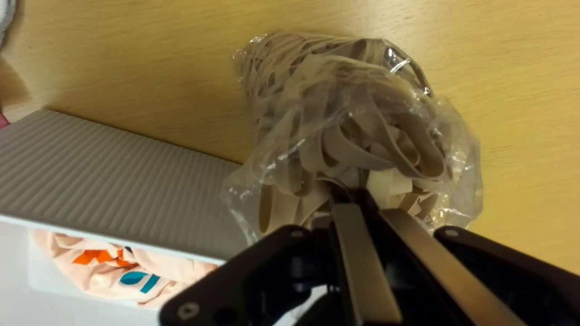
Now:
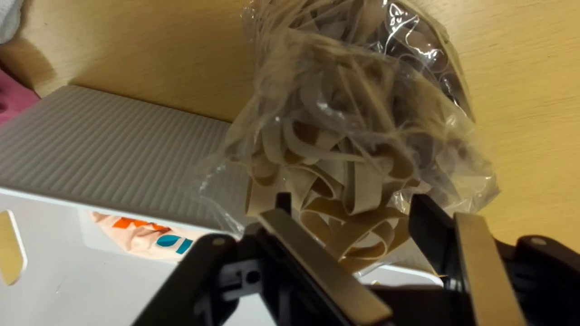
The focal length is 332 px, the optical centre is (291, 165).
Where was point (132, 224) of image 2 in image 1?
[94, 260]
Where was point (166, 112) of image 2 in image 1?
[147, 142]
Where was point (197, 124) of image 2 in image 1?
[179, 156]
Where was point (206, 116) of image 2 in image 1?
[187, 148]
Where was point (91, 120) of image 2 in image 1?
[71, 146]
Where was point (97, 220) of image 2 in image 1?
[55, 255]
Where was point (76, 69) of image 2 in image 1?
[54, 95]
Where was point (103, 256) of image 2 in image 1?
[50, 298]
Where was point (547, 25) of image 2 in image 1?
[491, 84]
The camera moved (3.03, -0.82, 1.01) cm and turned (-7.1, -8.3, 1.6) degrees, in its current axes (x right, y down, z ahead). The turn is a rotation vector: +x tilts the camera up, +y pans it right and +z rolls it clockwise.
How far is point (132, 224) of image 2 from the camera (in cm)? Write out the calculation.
Match in image 1: (94, 260)
Lens distortion: small
With the camera's turn undone = (94, 260) rotated by (7.1, 8.3, -1.6) degrees = (160, 216)
Disparity in x = 160 - 132 = 28 px
Pixels from centre = 160 - 291 = -131 px
Depth = (focal length * move right - pixels from centre * move ahead) / disparity = (332 * 3.03 - (-131) * 1.01) / 28 = (1005.96 - (-132.31)) / 28 = 1138.27 / 28 = 40.7 cm
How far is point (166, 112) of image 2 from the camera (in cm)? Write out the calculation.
Match in image 1: (147, 142)
Lens distortion: small
With the camera's turn undone = (147, 142) rotated by (7.1, 8.3, -1.6) degrees = (198, 106)
Disparity in x = 198 - 166 = 32 px
Pixels from centre = 198 - 291 = -93 px
Depth = (focal length * move right - pixels from centre * move ahead) / disparity = (332 * 3.03 - (-93) * 1.01) / 32 = (1005.96 - (-93.93)) / 32 = 1099.89 / 32 = 34.4 cm
